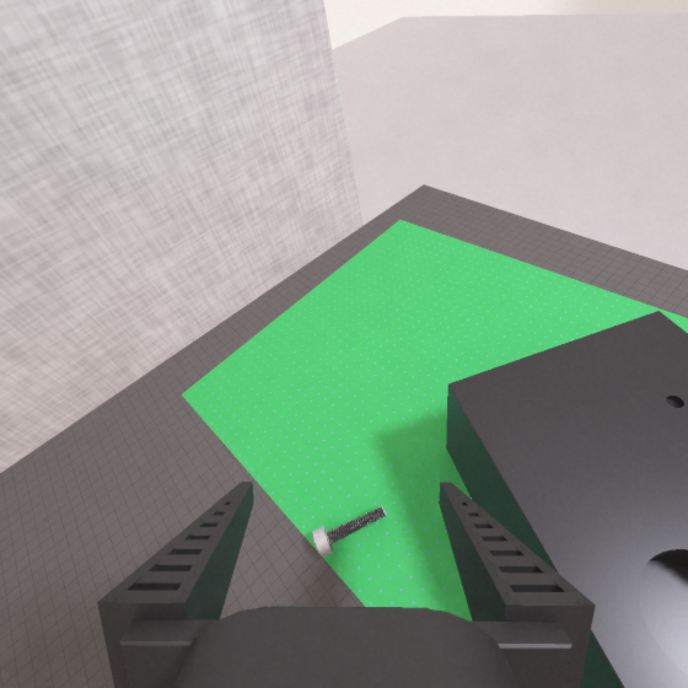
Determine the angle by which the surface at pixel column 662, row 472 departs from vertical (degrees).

90

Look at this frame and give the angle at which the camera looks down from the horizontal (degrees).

48

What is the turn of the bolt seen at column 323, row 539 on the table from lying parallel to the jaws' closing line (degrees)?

22

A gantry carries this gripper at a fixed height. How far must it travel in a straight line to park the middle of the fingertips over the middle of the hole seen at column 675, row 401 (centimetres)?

15

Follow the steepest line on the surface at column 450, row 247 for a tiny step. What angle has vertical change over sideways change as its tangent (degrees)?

0

